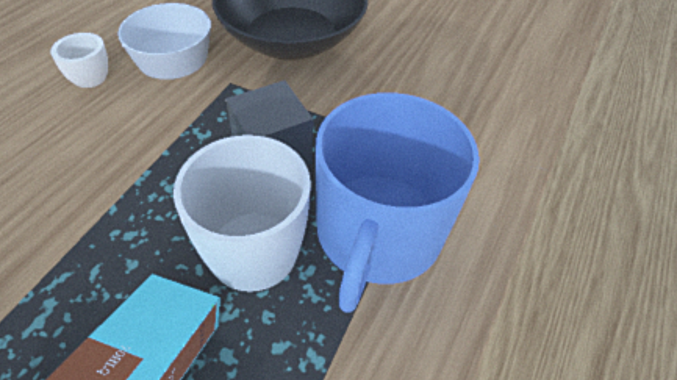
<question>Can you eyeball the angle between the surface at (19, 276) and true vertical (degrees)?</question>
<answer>90°</answer>
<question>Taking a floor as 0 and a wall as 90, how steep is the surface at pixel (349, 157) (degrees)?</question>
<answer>88°</answer>
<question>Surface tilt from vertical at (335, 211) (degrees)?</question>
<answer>1°</answer>
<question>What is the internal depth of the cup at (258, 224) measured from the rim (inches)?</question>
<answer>3in</answer>
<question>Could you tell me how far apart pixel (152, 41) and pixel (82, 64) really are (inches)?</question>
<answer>3in</answer>
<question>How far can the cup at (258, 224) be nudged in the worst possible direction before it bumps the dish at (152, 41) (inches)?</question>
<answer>7in</answer>
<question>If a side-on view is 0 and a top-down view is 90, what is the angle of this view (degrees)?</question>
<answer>52°</answer>
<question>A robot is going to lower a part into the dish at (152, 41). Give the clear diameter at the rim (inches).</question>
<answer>3in</answer>
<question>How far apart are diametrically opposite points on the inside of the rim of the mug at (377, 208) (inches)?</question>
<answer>4in</answer>
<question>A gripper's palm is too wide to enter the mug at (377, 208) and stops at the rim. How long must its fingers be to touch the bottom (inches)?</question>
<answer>3in</answer>
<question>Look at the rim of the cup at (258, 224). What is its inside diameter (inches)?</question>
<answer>3in</answer>
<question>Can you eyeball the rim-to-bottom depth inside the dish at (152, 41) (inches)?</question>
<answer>1in</answer>
